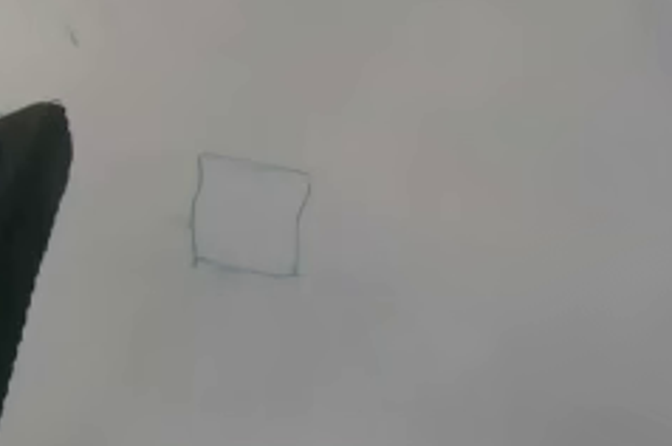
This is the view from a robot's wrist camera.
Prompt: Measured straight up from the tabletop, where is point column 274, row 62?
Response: 0.0 cm

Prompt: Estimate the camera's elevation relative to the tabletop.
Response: 40.8 cm

